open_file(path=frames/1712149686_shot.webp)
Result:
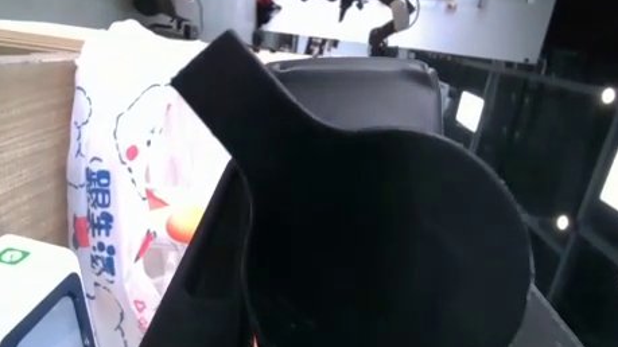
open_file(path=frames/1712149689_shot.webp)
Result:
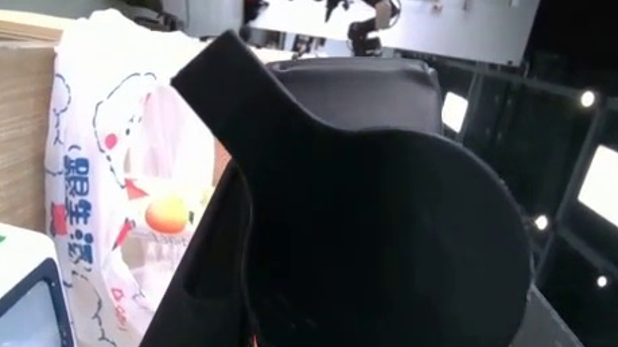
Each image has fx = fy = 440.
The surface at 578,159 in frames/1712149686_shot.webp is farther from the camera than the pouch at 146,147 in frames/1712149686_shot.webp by 3.999m.
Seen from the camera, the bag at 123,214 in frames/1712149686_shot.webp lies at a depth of 0.348m.
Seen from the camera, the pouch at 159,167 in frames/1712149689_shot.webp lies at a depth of 0.502m.
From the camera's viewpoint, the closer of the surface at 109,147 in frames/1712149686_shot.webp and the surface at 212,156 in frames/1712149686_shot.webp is the surface at 109,147 in frames/1712149686_shot.webp.
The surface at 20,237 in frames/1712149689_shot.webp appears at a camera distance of 0.276m.
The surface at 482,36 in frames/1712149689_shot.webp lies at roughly 4.970m from the camera.
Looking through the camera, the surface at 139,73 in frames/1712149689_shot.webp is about 0.358m away.
